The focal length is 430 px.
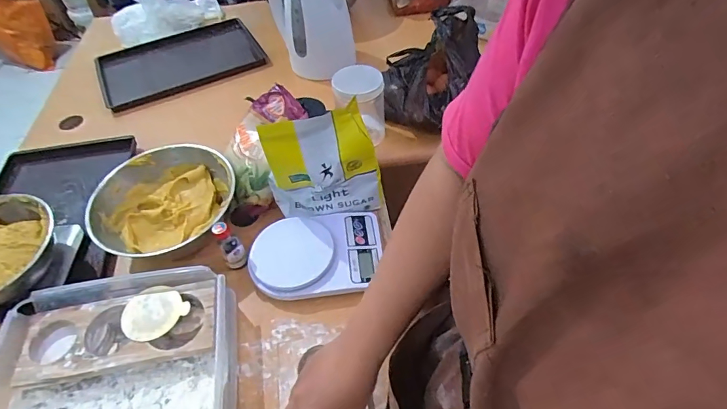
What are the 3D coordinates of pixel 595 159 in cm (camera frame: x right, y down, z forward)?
(9.9, -1.9, 18.3)

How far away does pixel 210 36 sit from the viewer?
3.712ft

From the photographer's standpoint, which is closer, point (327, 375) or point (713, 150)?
point (713, 150)

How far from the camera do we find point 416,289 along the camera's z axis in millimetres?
441

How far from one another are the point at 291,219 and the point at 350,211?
0.098 metres

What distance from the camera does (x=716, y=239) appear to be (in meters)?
0.150

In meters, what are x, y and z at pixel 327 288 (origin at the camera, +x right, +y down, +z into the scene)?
(-0.052, 0.121, 0.618)

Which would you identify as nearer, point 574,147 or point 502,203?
point 574,147

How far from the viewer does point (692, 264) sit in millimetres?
154

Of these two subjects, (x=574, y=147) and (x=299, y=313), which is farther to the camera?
(x=299, y=313)

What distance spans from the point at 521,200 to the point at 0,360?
27.10 inches

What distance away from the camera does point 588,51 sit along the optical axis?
7.63 inches

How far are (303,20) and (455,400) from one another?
0.817 m

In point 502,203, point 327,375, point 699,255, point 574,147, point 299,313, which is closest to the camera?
point 699,255

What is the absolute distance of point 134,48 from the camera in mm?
1103

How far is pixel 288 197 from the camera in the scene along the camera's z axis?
69.9cm

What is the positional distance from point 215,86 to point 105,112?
0.242 metres

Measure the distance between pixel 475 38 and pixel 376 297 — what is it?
2.037 ft

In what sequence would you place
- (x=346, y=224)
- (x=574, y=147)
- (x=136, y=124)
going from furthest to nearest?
(x=136, y=124), (x=346, y=224), (x=574, y=147)

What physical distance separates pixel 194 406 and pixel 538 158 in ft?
1.708

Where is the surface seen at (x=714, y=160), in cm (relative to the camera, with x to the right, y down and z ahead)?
(12.6, -1.6, 15.4)

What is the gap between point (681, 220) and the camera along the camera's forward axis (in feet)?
0.518

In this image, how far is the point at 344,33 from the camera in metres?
0.991
